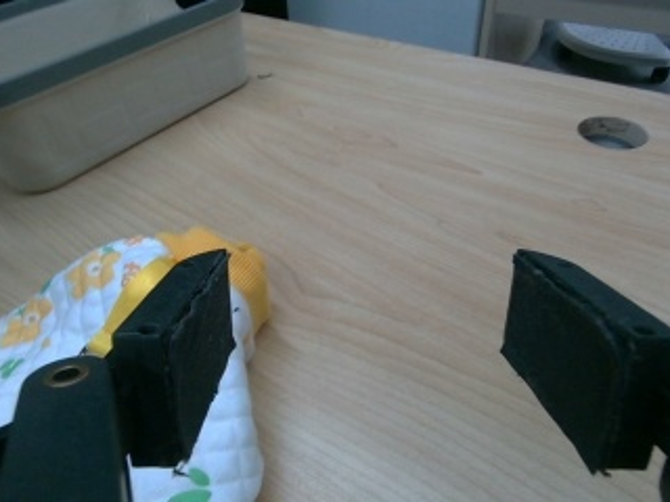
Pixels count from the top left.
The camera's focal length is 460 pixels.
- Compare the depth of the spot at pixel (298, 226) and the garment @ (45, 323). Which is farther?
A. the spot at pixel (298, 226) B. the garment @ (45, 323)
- A
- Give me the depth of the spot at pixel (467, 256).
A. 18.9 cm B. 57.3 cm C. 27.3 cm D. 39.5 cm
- C
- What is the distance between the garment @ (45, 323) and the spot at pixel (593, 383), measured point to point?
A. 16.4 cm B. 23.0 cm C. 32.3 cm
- B
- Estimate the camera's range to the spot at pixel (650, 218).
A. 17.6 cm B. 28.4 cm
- B
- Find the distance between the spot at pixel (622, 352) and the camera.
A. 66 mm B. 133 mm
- A
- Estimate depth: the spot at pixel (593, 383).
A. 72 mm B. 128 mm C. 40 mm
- A
